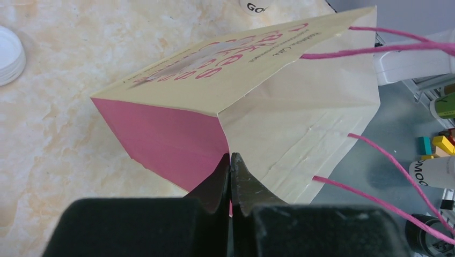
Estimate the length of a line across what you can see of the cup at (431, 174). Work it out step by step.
Physical span ~ 6.6 cm
Edges: (431, 159), (431, 186)
Apparent span = 186 - 159 = 27 px
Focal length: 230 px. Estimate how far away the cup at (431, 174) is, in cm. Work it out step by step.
Depth = focal length * physical span / apparent span = 230 * 6.6 / 27 = 56.2 cm
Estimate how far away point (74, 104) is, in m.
0.36
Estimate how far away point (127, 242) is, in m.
0.03
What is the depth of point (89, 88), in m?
0.37
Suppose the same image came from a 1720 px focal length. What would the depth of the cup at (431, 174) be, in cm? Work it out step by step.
Depth = focal length * physical span / apparent span = 1720 * 6.6 / 27 = 420.4 cm
